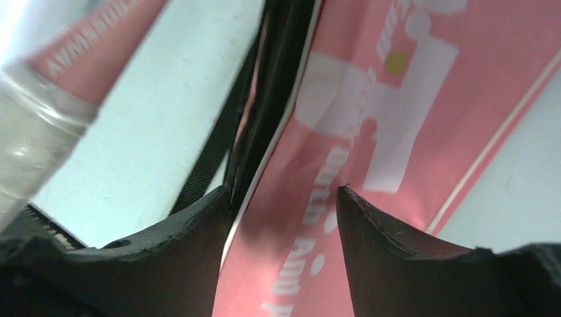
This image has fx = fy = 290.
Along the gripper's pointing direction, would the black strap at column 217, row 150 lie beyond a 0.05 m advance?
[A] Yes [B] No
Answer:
A
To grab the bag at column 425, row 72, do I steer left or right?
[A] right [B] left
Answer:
A
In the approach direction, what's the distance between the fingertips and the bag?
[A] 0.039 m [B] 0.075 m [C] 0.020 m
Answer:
B
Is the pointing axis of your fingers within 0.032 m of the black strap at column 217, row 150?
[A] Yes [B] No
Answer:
B
